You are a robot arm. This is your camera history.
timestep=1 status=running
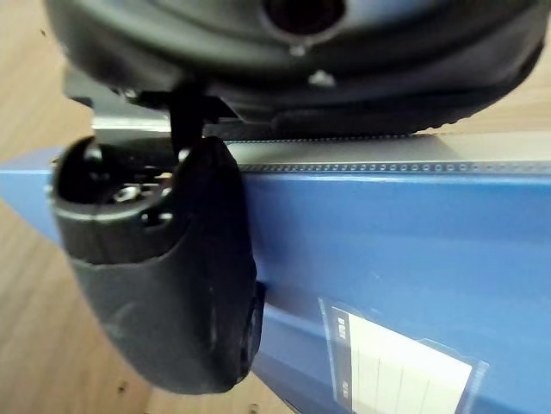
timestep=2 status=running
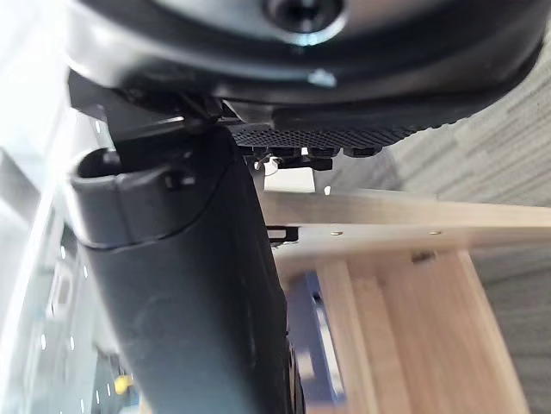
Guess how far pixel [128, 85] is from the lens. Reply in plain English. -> The camera is 47 millimeters from pixel [128, 85].
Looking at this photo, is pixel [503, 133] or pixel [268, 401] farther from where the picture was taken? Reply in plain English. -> Pixel [503, 133] is deeper.
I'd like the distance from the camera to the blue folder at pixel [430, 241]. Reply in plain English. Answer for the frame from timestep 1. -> I'd estimate 63 millimeters.
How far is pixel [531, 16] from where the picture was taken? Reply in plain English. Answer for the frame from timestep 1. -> About 41 millimeters.
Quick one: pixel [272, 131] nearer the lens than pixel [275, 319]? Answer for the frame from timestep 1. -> Yes.
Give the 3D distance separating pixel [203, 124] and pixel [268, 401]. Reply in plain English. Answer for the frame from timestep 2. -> approx 68 millimeters
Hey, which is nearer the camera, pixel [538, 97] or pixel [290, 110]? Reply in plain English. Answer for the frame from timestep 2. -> Closer: pixel [290, 110]
